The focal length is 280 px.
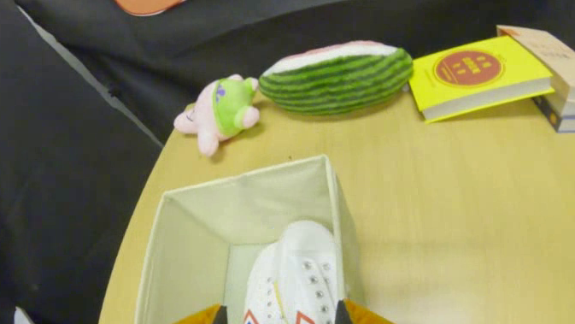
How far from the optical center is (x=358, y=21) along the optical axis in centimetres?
57.0

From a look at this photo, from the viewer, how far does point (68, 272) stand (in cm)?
68.7

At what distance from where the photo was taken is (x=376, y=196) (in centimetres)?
38.3

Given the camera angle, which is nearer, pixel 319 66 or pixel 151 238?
pixel 151 238

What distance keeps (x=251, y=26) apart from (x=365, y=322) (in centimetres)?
71.4

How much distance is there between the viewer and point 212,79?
762 mm

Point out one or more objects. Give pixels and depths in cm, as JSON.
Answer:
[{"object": "open storage box", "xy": [189, 229], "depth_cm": 29.6}, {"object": "counter", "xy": [496, 229], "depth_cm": 27.7}]

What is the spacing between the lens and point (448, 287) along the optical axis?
9.93 inches

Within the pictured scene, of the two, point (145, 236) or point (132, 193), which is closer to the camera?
point (145, 236)

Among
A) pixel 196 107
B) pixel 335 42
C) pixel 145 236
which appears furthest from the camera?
pixel 335 42

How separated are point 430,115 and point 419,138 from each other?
5.9 cm

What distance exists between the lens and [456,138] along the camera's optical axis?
40.8 cm

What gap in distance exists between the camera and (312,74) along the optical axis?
1.463 ft

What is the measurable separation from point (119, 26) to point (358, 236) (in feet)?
2.817

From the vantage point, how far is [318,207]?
284mm

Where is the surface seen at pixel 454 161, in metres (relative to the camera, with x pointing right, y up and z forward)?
(0.264, 0.011, 0.378)

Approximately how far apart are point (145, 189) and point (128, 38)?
0.521 metres

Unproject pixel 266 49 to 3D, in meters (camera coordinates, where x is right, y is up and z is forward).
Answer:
(-0.053, 0.344, 0.668)
